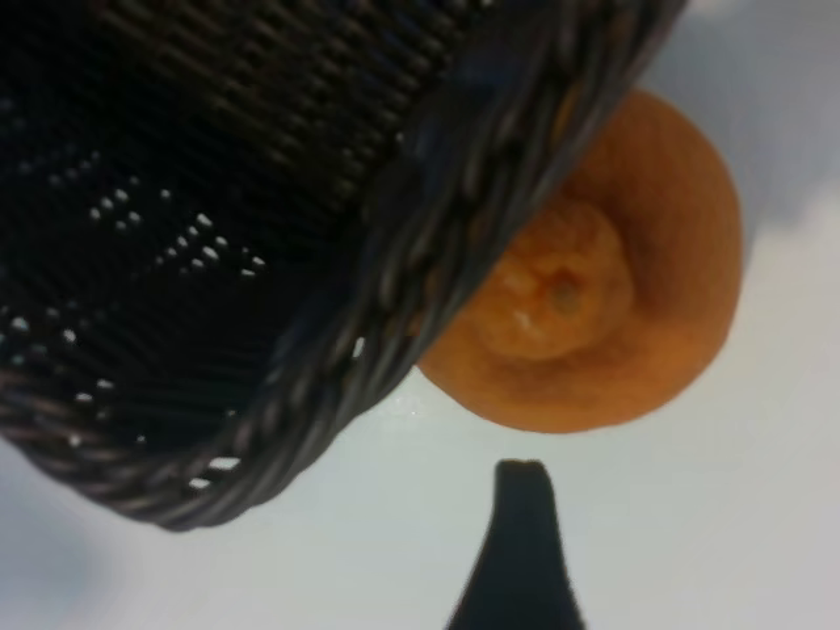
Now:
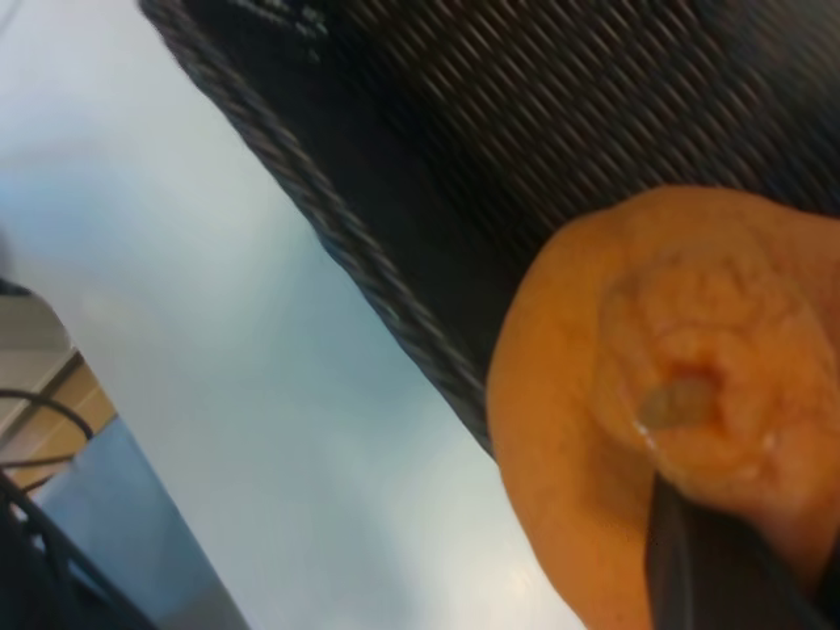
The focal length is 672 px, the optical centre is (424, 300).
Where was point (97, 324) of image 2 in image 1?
out of view
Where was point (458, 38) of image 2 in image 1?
out of view
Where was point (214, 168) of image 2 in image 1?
out of view
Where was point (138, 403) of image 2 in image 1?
out of view
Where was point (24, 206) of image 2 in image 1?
out of view
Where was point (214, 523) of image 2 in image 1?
out of view
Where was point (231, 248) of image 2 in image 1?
out of view
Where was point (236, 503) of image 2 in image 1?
out of view
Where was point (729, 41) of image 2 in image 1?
out of view
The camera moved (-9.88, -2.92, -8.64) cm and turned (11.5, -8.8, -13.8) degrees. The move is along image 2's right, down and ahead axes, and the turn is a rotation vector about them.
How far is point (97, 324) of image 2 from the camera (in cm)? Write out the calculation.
Same point in image 1: out of view, so can't triangulate
Depth by eye ≈ 40.8 cm
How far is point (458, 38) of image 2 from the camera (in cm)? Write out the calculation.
Same point in image 1: out of view, so can't triangulate
Depth by eye ≈ 31.1 cm
